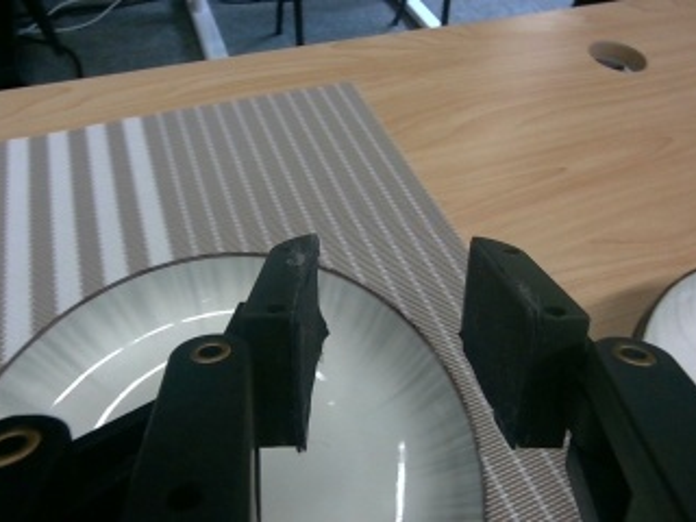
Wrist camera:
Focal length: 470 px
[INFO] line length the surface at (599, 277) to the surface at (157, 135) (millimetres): 279
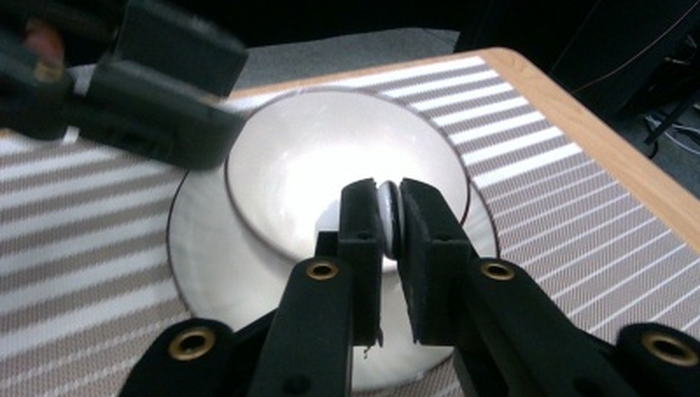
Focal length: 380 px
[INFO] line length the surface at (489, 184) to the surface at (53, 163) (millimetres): 299
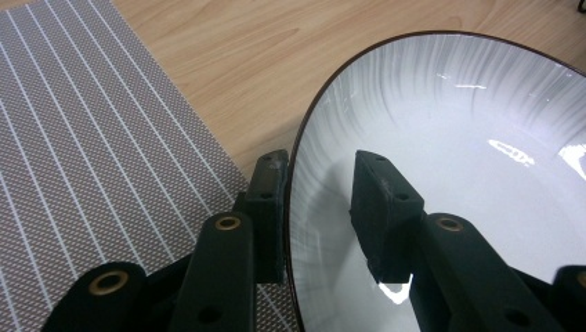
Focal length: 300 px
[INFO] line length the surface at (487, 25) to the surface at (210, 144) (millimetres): 233
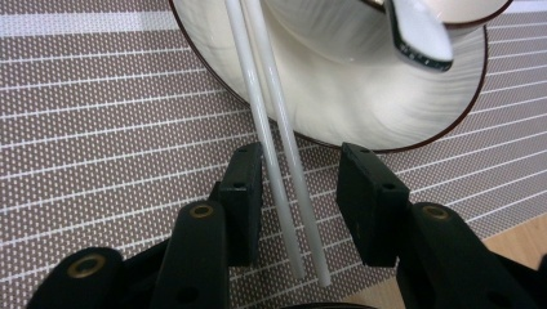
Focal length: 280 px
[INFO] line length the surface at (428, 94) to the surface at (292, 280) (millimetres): 126
